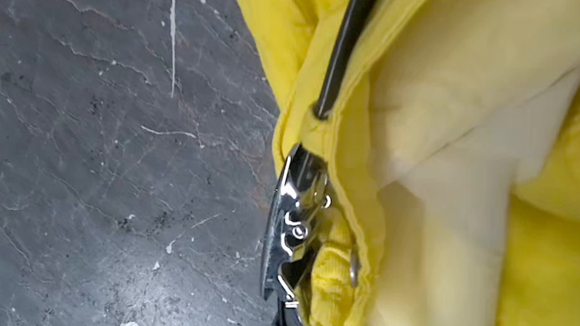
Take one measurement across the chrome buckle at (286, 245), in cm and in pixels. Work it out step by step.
Real size: about 2.2 cm
Edge pixels: (264, 242), (317, 250)
Size in the image = sqrt((317 - 264)^2 + (250 - 242)^2) = 54 px
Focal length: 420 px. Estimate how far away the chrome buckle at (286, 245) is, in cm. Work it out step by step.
Distance from the camera = focal length * real size / size in the image = 420 * 2.2 / 54 = 17.1 cm
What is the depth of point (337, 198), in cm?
16.0
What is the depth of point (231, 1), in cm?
22.7
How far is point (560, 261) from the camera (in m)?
0.177
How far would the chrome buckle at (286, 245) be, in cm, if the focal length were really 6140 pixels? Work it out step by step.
Distance from the camera = focal length * real size / size in the image = 6140 * 2.2 / 54 = 250.1 cm
